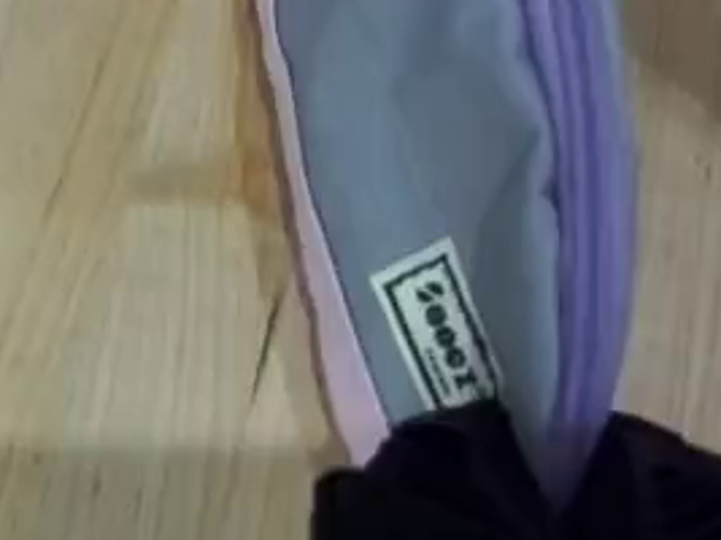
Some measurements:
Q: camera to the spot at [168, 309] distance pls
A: Estimated at 260 mm.
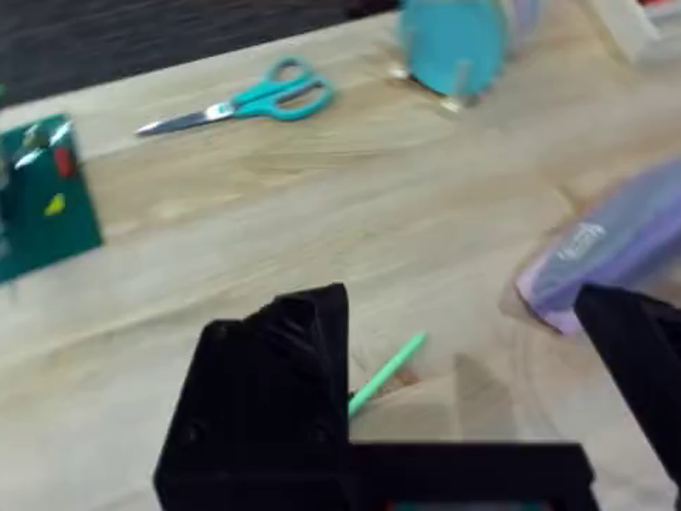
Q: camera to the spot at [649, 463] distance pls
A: Estimated at 431 mm.
